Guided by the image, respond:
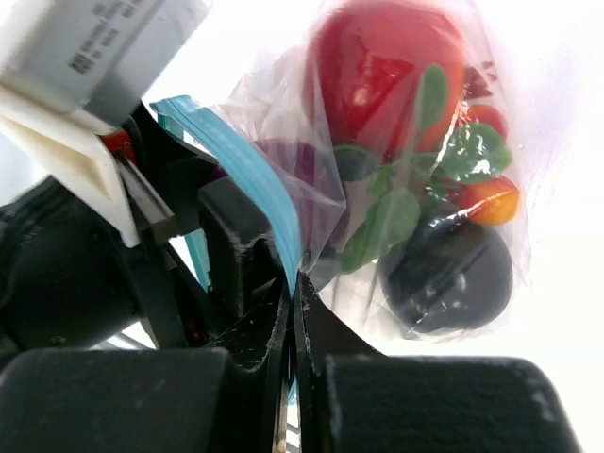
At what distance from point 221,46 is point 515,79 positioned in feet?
0.586

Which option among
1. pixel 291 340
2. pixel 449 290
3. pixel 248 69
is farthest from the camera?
pixel 248 69

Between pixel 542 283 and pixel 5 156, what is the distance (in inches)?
17.60

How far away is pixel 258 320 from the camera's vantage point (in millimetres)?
94

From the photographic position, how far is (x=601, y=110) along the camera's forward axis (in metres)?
0.174

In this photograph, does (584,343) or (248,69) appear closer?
(584,343)

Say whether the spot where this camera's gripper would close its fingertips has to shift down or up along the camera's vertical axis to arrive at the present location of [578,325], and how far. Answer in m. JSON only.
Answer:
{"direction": "down", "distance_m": 0.030}

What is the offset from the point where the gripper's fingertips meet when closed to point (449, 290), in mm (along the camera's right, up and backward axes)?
(72, -8, -21)

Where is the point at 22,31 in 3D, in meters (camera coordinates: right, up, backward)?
(-0.054, 0.039, -0.071)

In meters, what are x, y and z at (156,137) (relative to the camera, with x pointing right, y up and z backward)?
(-0.054, 0.034, -0.136)

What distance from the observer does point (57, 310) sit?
4.52 inches

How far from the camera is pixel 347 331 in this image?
0.293 feet

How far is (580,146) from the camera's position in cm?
17.9

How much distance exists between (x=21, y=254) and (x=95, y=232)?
0.82 inches

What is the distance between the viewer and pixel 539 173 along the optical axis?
0.614ft

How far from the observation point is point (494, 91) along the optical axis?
0.188 m

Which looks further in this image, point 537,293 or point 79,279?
point 537,293

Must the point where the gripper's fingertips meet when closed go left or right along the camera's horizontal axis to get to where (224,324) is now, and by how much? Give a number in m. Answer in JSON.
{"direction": "left", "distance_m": 0.027}

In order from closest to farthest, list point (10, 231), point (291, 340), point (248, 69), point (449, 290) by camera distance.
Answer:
point (291, 340), point (10, 231), point (449, 290), point (248, 69)

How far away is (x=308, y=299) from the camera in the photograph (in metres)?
0.112

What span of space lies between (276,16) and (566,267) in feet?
0.716

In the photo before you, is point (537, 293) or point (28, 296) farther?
point (537, 293)

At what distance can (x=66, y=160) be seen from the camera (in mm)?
100

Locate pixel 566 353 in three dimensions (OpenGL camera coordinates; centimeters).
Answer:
(14.1, -6.6, -19.4)

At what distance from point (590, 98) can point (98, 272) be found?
0.737 ft

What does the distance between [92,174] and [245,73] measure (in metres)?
0.167

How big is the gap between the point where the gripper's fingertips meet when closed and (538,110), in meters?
0.150
